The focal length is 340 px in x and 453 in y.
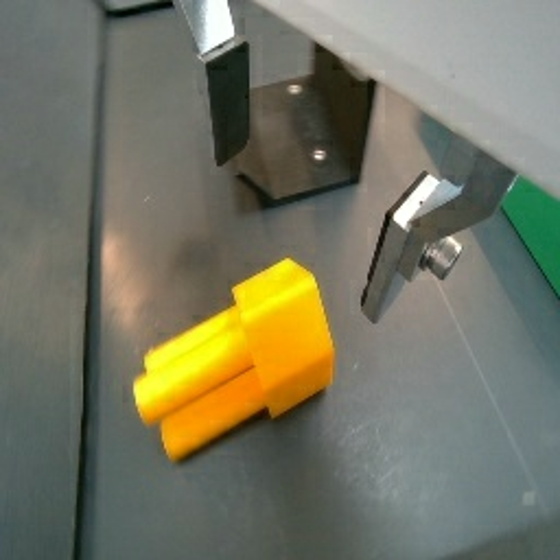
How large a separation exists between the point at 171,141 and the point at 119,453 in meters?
0.22

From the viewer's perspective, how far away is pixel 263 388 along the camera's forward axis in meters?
0.17

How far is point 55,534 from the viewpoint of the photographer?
174 mm

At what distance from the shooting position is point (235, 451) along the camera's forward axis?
0.20 m

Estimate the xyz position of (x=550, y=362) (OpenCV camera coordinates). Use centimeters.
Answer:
(18.1, 3.9, 22.2)

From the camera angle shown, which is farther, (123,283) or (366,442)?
(123,283)

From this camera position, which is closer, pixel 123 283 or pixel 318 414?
pixel 318 414

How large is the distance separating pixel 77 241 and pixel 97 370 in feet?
0.26

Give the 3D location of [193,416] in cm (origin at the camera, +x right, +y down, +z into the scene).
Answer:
(-4.5, 5.6, 19.1)

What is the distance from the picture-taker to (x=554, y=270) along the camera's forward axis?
9.46 inches

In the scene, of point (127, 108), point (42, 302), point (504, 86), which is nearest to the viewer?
point (504, 86)

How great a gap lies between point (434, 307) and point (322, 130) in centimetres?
15.5

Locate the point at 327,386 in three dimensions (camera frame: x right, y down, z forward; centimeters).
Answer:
(3.2, 4.6, 20.4)

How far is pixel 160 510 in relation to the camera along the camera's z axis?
0.19 metres

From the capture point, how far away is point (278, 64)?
14.76 inches

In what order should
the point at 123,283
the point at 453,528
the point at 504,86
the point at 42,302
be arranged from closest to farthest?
the point at 504,86 → the point at 453,528 → the point at 42,302 → the point at 123,283

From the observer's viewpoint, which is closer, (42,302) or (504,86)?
(504,86)

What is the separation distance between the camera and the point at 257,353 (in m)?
0.17

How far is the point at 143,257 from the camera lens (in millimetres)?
269

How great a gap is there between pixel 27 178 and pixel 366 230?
258 millimetres

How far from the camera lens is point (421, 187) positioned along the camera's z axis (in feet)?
0.35

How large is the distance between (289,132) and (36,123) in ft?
0.70

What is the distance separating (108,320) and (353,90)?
22.3 cm
